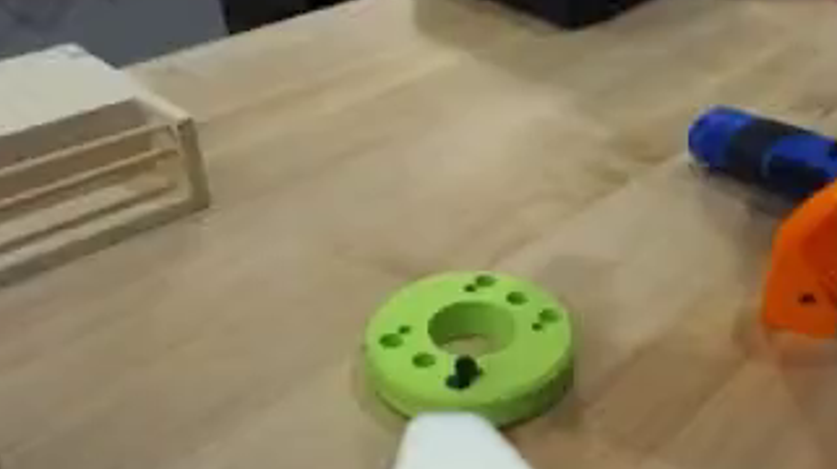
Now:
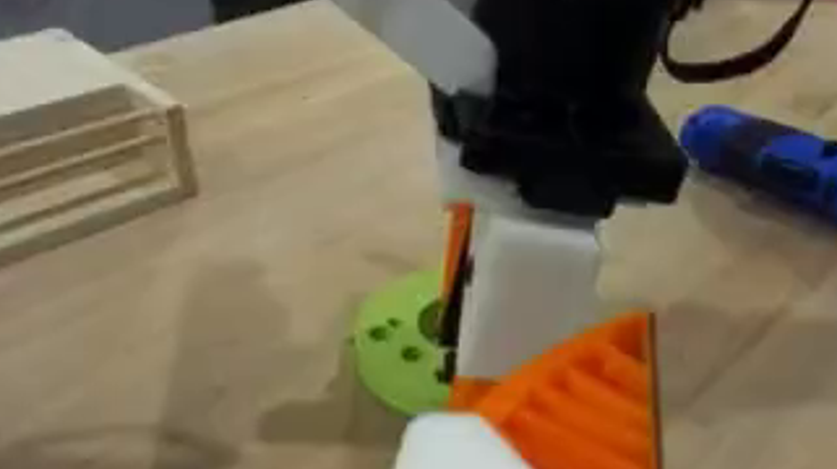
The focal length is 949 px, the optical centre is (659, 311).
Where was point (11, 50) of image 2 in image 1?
[25, 67]
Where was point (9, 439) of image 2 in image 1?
[26, 451]
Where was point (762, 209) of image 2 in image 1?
[771, 210]
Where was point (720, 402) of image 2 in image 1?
[731, 404]
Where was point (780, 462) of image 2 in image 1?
[791, 463]
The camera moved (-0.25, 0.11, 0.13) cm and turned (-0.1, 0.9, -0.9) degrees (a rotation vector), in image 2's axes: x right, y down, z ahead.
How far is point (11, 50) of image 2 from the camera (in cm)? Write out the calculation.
In image 1: (25, 67)
Lens distortion: small
Without the rotation = (25, 67) rotated by (0.1, -0.9, 0.9) degrees = (7, 52)
Parallax in x = 7 - 11 = -4 px, too small to triangulate
Depth by eye: about 47.5 cm
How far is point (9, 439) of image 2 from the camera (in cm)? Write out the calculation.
In image 1: (26, 451)
Lens distortion: small
Without the rotation = (26, 451) rotated by (0.1, -0.9, 0.9) degrees = (2, 441)
Parallax in x = 2 - 9 = -7 px, too small to triangulate
Depth by eye: about 35.0 cm
